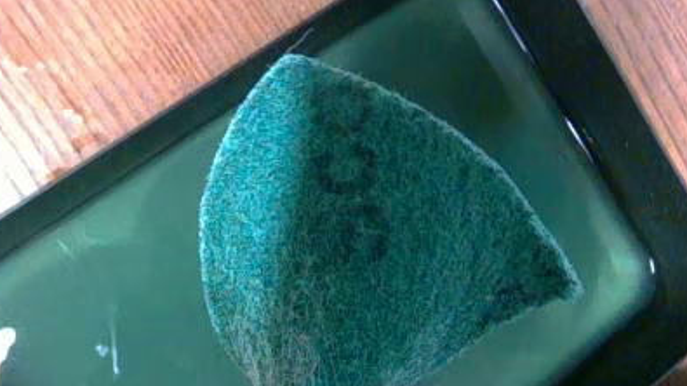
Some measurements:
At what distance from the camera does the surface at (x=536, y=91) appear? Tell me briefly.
Roughly 0.254 meters from the viewpoint.
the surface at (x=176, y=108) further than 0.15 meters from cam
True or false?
True
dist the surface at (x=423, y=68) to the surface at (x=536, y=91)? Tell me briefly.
They're about 0.053 meters apart.
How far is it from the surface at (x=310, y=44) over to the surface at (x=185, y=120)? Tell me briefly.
Around 0.057 meters, point to point.
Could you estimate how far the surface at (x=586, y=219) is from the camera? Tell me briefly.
0.258 meters, roughly.
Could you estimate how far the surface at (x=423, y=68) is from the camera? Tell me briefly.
Looks like 0.242 meters.
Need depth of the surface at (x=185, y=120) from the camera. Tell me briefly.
It's 0.202 meters away.
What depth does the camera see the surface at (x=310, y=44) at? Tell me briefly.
Roughly 0.220 meters.
